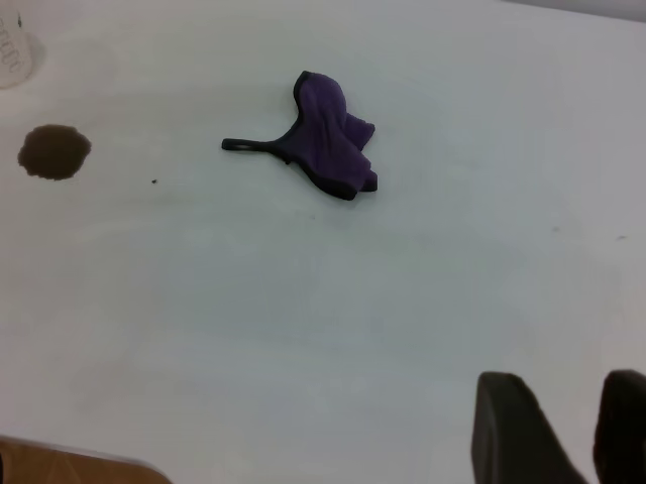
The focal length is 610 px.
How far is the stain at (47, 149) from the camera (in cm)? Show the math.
Real span ≈ 5.9 cm
Edge pixels: (25, 145), (84, 158)
Span in the image = √((84 − 25)² + (158 − 145)²) = 60 px
Distance = focal length × real span ÷ span in the image = 610 × 5.9 ÷ 60 = 60.0 cm
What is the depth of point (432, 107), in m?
0.640
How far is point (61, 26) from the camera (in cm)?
67.6
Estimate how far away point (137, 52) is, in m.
0.661
